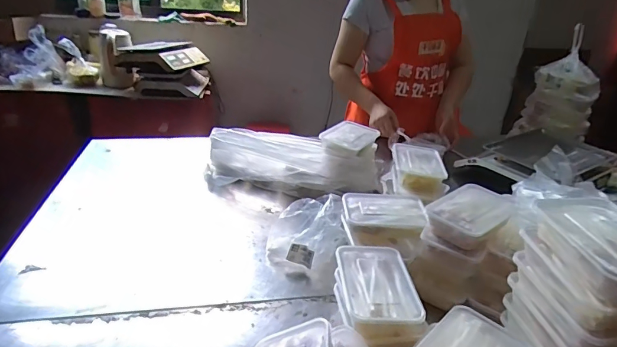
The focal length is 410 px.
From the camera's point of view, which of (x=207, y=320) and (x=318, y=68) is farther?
(x=318, y=68)

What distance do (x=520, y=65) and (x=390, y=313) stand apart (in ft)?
5.10

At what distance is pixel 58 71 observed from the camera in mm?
1381

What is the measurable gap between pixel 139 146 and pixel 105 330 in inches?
26.30

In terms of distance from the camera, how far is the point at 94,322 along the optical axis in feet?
2.20

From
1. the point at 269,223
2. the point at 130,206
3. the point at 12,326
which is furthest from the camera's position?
the point at 130,206

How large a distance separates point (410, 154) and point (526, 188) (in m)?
0.27

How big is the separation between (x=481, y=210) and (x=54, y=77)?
4.521 feet

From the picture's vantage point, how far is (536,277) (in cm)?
56.2

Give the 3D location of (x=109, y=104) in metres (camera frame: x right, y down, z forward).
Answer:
(-0.752, -0.262, 1.551)

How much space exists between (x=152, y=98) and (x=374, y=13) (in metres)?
0.88

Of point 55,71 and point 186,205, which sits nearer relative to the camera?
point 186,205

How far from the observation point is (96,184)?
104.3 cm

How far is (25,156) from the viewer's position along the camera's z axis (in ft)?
4.67

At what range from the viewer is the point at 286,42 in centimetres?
177.8

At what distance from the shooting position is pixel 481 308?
71.8cm

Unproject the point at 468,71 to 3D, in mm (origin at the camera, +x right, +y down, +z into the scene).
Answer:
(489, -312, 1259)

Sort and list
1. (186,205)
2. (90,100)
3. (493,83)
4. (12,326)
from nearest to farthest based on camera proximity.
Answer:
1. (12,326)
2. (186,205)
3. (90,100)
4. (493,83)

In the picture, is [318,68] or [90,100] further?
[318,68]

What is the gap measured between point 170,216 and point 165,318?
511 mm

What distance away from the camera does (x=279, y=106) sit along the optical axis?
194.8 centimetres

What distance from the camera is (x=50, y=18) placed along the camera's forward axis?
1.30 m

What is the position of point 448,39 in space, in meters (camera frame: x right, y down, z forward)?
(0.408, -0.391, 1.202)
